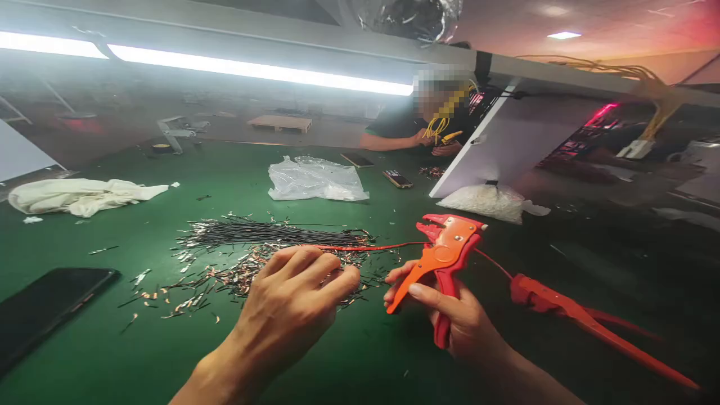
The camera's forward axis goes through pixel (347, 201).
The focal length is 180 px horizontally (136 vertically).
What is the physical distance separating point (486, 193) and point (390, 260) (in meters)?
0.34

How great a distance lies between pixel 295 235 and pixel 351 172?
0.35 metres

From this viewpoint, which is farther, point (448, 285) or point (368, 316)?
point (368, 316)

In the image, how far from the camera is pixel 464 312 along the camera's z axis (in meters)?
0.15

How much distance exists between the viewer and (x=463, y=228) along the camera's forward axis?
20.4 cm

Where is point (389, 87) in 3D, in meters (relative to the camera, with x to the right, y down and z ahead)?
(0.050, -0.182, 0.214)

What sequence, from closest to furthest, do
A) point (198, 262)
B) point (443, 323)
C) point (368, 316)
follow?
1. point (443, 323)
2. point (368, 316)
3. point (198, 262)

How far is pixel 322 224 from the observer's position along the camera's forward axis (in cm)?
37.9

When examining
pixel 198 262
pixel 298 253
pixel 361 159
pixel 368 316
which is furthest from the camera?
pixel 361 159

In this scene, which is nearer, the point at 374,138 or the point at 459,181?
the point at 459,181

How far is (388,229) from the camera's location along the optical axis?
0.39 metres

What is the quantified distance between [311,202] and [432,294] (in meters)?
0.34

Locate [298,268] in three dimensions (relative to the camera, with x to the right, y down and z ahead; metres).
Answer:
(-0.040, 0.073, 0.144)

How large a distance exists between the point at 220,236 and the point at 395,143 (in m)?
0.79

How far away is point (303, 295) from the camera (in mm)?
126

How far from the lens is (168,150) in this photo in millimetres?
621

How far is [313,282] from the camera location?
0.14m

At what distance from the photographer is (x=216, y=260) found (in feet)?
0.94

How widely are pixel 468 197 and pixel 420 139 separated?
0.44 metres

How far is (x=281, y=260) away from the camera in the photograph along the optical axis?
0.497 ft

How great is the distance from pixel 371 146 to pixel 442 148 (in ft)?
1.01

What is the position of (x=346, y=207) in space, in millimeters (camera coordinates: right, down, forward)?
(-4, 22, 444)

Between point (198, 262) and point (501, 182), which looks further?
point (501, 182)
